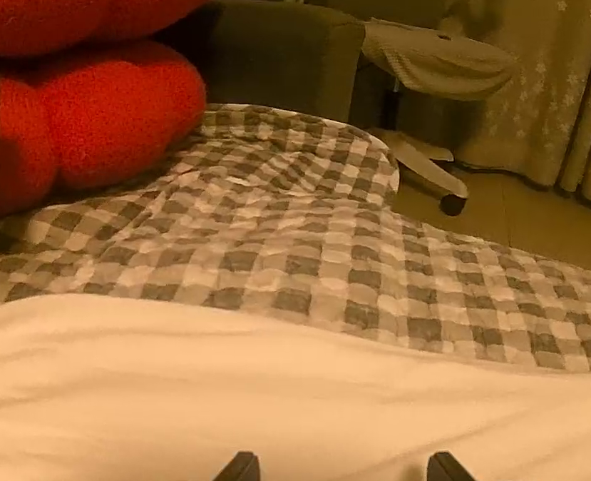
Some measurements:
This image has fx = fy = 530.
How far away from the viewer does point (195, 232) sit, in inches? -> 13.0 in
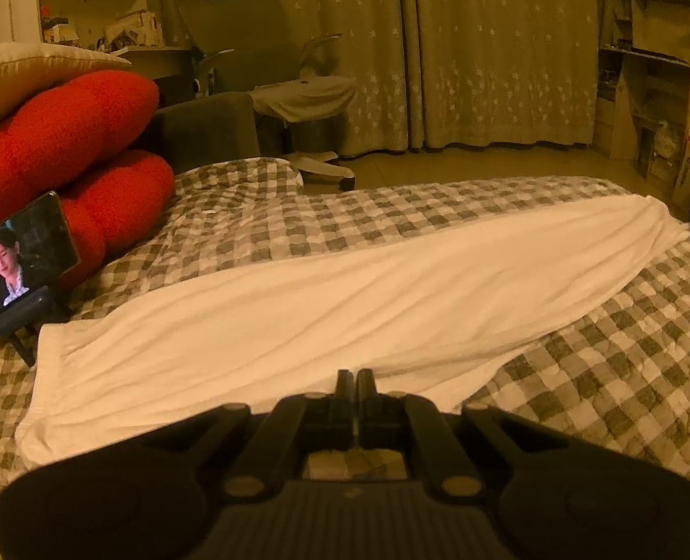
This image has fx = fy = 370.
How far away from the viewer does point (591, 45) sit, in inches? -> 57.8 in
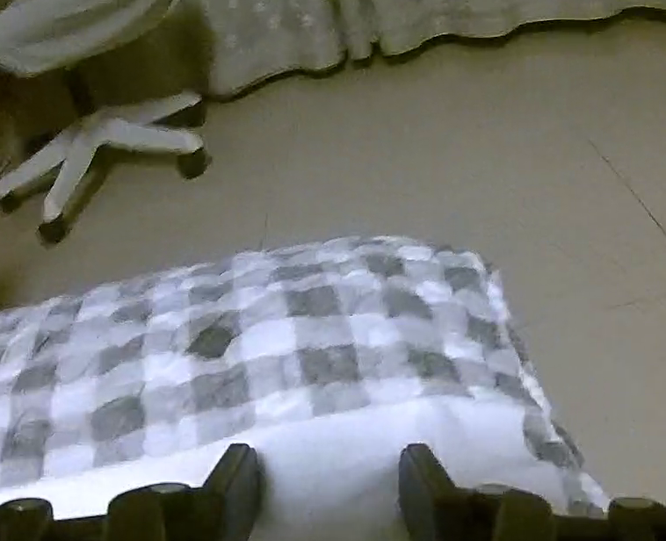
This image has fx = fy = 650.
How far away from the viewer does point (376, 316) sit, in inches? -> 8.9 in
